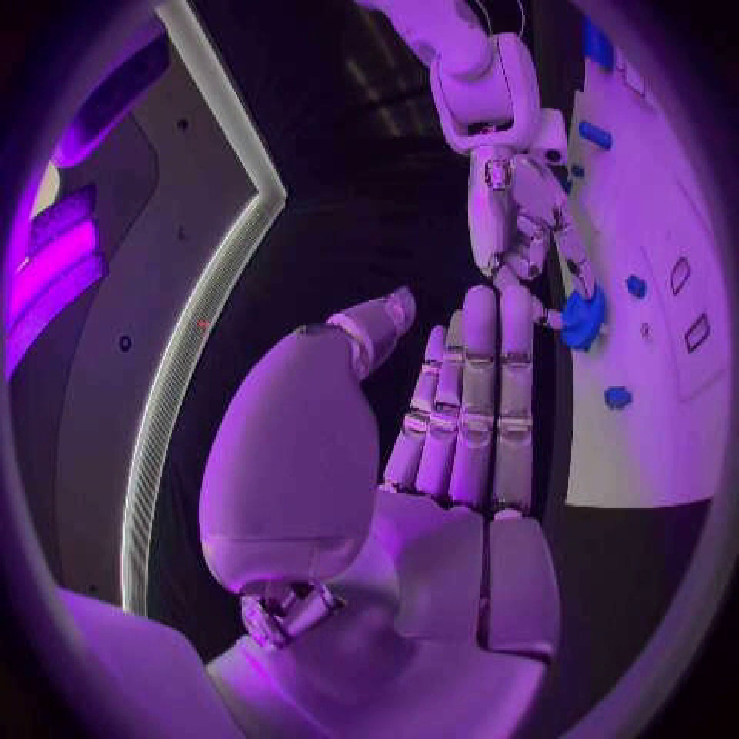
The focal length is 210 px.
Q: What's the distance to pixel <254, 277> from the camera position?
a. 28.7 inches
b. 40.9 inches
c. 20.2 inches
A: b
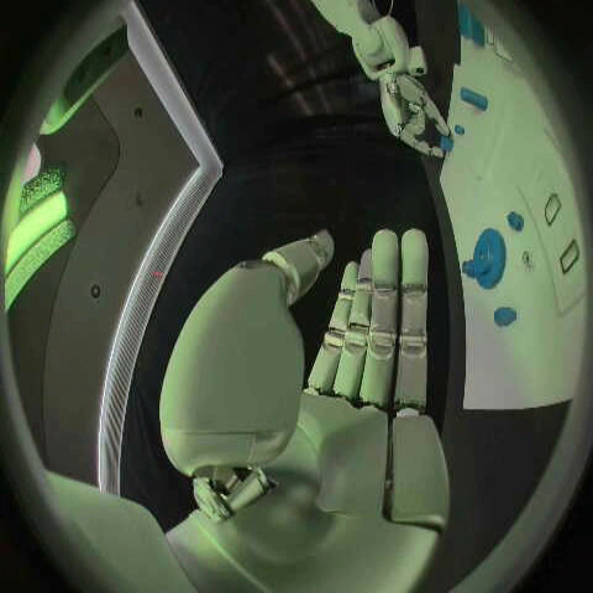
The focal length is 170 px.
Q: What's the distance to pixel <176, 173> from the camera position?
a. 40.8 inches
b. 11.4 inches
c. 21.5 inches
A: a
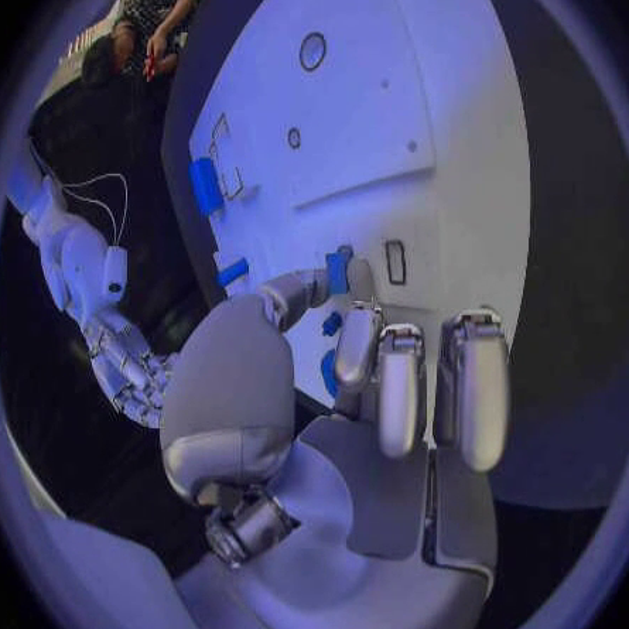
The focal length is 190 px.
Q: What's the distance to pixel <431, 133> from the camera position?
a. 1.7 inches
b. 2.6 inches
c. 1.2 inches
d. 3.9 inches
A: b
